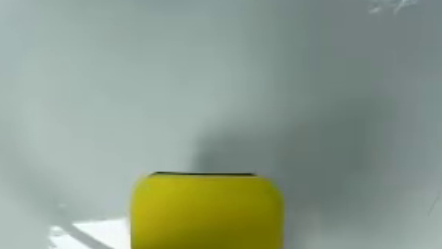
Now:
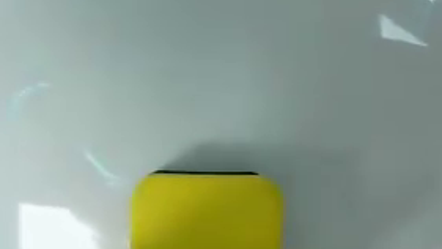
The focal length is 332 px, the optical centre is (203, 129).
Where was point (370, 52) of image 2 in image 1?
out of view
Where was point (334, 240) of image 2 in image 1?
out of view
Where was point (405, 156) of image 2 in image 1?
out of view
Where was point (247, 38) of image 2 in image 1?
out of view
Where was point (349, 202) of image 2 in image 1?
out of view
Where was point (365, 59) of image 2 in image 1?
out of view
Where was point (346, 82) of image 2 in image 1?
out of view
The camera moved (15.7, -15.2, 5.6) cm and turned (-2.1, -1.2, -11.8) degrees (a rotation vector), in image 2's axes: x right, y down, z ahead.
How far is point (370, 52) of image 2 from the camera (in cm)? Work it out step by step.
Same point in image 1: out of view, so can't triangulate
Depth by eye ≈ 13.3 cm
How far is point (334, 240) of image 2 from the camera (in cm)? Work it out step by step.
Same point in image 1: out of view, so can't triangulate
Depth by eye ≈ 12.7 cm
